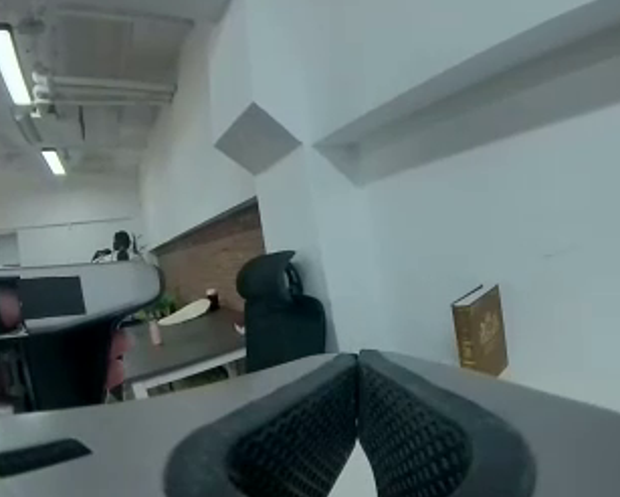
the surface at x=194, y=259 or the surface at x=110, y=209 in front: the surface at x=194, y=259
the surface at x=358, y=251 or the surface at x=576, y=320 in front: the surface at x=576, y=320
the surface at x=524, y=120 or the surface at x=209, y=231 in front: the surface at x=524, y=120
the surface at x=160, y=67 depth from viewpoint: 2.63 m
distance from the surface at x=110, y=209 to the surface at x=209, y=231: 3.99 m
